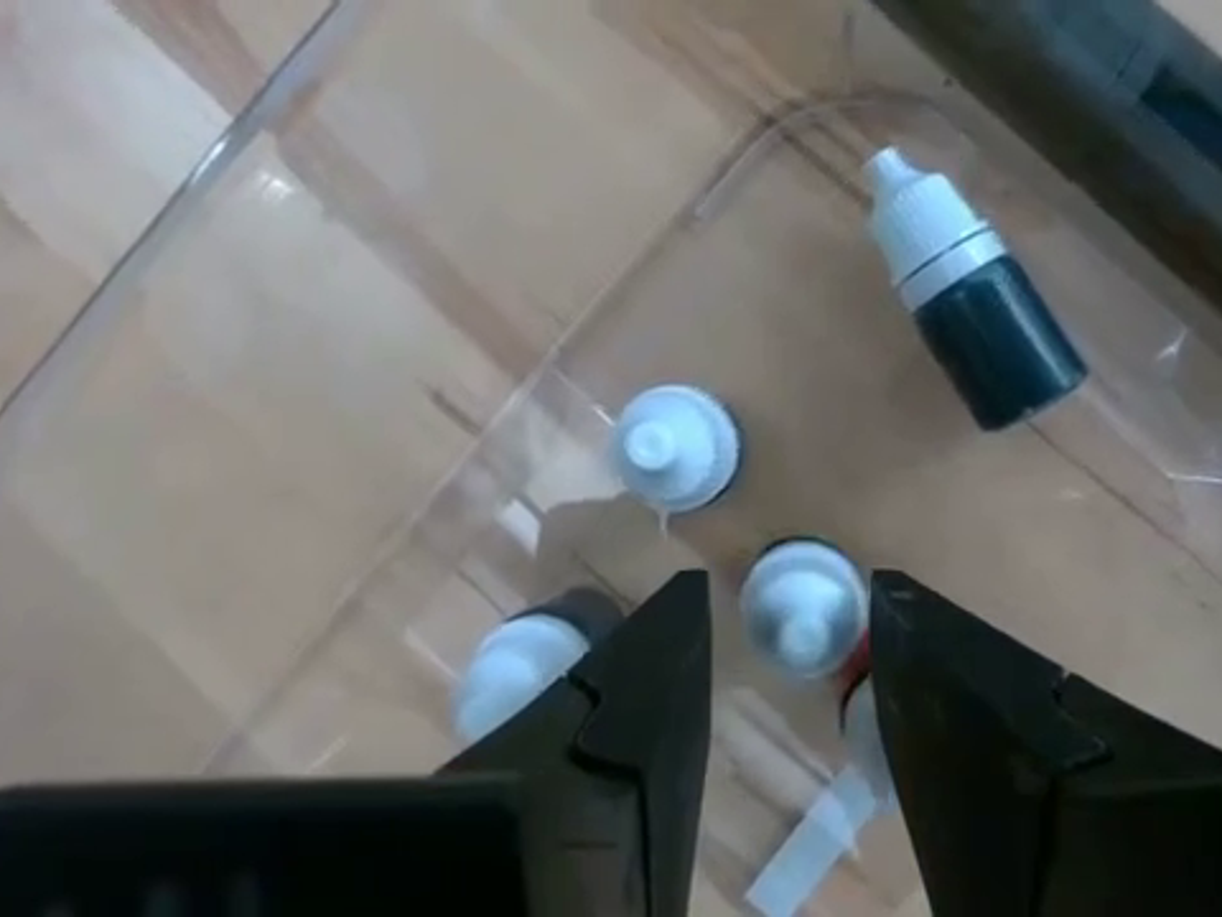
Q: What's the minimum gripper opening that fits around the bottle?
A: 17 mm
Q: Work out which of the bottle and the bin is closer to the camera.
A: The bottle
